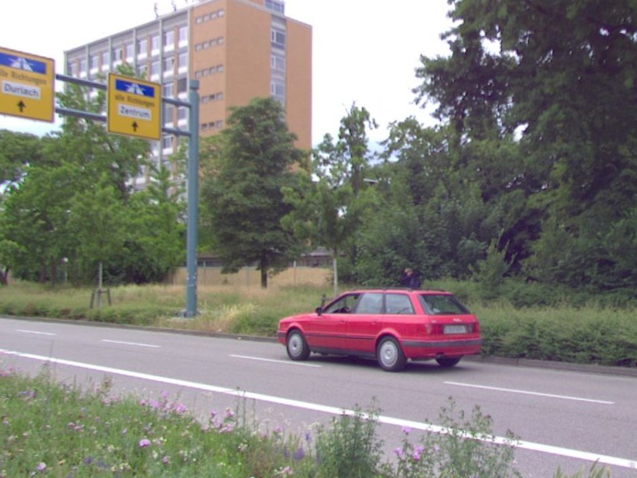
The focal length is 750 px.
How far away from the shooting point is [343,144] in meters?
44.8

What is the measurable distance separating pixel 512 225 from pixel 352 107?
49.5ft

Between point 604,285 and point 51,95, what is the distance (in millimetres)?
16067

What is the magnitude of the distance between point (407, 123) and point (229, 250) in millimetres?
11838

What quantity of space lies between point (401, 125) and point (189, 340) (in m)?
19.1

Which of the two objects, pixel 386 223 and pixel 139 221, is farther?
pixel 139 221

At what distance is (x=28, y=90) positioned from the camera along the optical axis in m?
22.0

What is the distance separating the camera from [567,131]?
68.0 ft

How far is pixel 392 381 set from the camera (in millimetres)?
11801

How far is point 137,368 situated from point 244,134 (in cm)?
3147

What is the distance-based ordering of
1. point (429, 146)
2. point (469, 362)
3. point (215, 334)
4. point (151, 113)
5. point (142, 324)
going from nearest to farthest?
point (469, 362), point (215, 334), point (151, 113), point (142, 324), point (429, 146)

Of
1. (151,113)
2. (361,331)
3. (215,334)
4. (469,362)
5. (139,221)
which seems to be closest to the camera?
(469,362)

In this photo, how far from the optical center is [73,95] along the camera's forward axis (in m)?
53.1

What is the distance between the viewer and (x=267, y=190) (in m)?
41.3

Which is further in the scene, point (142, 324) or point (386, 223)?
point (386, 223)

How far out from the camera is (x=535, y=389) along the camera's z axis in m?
10.7

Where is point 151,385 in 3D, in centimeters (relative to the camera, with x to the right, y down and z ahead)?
(-232, 202, 1118)

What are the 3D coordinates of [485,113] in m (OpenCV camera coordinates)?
(5.44, -3.98, 24.03)

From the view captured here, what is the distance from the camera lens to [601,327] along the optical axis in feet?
42.5

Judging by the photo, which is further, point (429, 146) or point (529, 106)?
point (429, 146)

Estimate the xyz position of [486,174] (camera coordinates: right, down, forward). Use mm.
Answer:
(9416, -3506, 41426)

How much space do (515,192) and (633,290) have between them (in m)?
14.7

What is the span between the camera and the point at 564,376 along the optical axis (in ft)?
39.8
